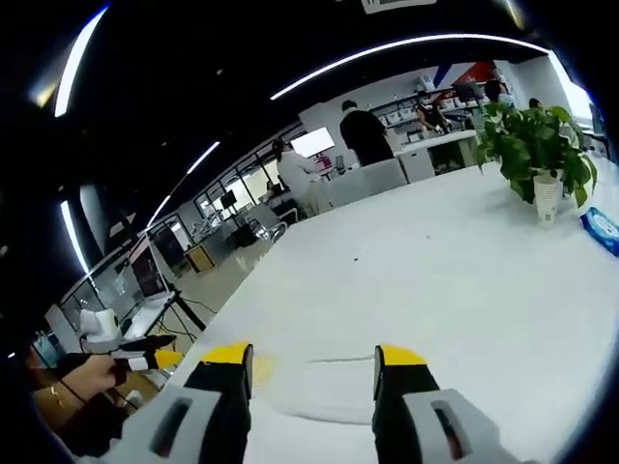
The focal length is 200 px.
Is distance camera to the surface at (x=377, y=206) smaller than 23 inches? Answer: no
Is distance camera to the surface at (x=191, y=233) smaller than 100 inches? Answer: no
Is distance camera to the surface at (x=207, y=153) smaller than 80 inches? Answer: no
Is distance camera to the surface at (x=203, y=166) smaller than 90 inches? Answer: no
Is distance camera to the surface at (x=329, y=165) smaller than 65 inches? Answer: no
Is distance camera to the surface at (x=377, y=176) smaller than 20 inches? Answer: no
